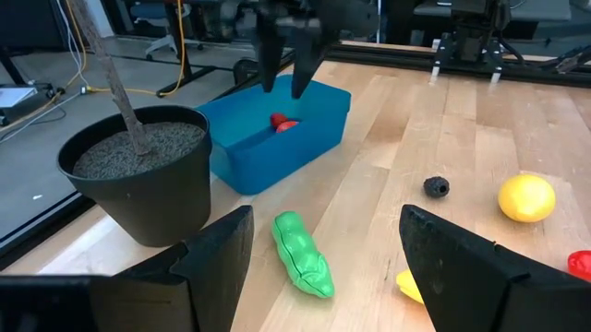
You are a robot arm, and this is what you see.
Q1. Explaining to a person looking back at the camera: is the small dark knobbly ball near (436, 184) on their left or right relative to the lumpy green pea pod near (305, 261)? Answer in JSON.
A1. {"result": "left"}

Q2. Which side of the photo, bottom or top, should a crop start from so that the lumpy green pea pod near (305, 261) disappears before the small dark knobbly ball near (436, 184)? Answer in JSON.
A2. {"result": "bottom"}

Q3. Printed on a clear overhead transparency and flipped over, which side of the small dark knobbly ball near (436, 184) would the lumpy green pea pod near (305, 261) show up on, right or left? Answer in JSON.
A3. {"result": "right"}

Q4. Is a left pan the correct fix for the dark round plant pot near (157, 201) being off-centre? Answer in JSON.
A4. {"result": "yes"}

